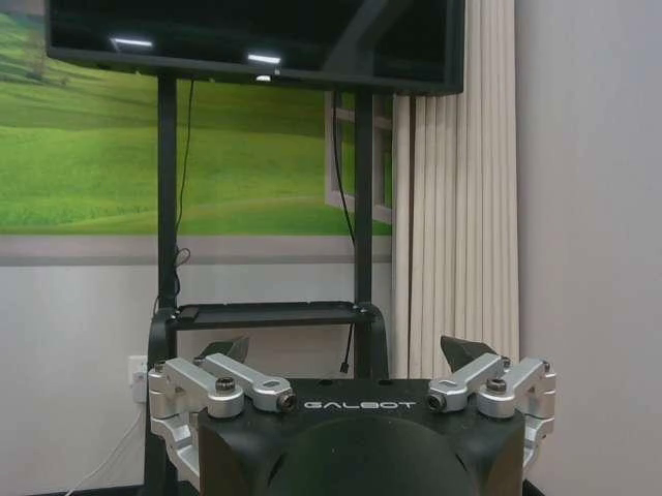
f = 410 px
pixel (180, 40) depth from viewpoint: 89.1 cm.
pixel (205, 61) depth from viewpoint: 90.6 cm.
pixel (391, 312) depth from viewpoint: 118.7 cm.
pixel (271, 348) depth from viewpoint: 119.4 cm.
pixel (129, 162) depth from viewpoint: 110.8 cm.
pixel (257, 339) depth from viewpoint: 118.2 cm.
